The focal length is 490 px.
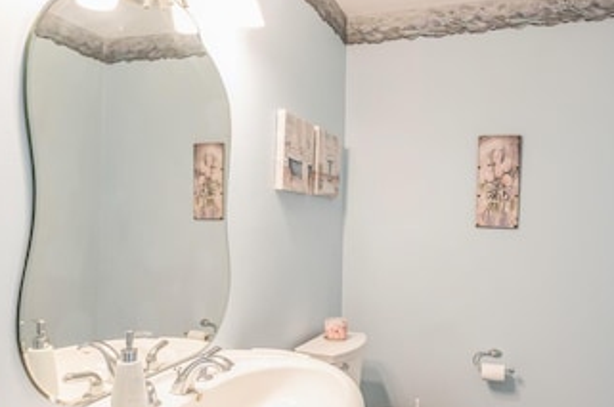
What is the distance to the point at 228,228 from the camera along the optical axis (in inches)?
62.0

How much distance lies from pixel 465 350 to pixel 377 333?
0.44 m

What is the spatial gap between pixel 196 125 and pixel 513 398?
1905 mm

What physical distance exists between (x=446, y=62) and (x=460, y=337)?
136 cm

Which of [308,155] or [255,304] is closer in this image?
[255,304]

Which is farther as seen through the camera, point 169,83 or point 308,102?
point 308,102

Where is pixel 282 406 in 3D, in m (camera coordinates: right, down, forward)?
(-0.06, 0.57, 1.34)

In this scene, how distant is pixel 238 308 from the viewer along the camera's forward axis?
1.63m

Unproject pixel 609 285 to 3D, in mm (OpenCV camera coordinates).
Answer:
(1372, 376, 2090)

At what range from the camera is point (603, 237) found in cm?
211

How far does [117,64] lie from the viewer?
1192mm

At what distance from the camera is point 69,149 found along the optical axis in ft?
3.51

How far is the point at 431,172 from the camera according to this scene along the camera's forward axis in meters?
2.41

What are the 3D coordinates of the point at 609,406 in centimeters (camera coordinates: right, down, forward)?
(138, 92, 206)

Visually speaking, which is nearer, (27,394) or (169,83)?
(27,394)

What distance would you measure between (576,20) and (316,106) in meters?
1.25

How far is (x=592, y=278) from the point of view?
2.12 meters

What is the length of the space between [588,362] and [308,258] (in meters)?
1.36

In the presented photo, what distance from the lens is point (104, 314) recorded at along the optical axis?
1128mm

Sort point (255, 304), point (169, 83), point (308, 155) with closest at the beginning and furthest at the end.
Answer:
1. point (169, 83)
2. point (255, 304)
3. point (308, 155)

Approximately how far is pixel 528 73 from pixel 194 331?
6.20 feet

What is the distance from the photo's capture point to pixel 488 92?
2333 millimetres

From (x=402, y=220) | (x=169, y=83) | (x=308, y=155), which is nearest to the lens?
(x=169, y=83)
